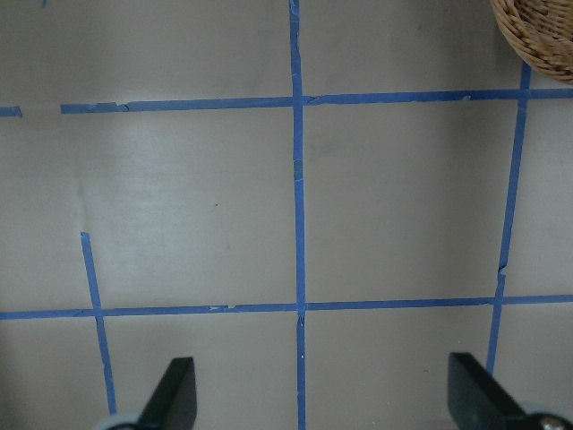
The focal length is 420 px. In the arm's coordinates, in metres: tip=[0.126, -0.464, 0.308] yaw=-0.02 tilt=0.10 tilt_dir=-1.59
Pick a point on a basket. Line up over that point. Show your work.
Basket: at (548, 45)
Where the gripper would land: (299, 208)
Error right in the image ≈ 0.234 m
Error up in the image ≈ 0.161 m
Image right, in the arm's axes = (cos(yaw), sin(yaw)) = (cos(-0.02), sin(-0.02)) = (1.000, -0.020)
Image up, in the arm's axes = (-sin(yaw), cos(yaw)) = (0.020, 1.000)
Move = error right × image right + error up × image up = 0.234 × (1.000, -0.020) + 0.161 × (0.020, 1.000) = (0.237, 0.156) m
New position = tip + move = (0.126, -0.464) + (0.237, 0.156) = (0.363, -0.308) m
Length of the move = √(0.237² + 0.156²) = 0.284 m
Lined up before the move (within 0.02 m)? 0.284 ≥ 0.02, so no
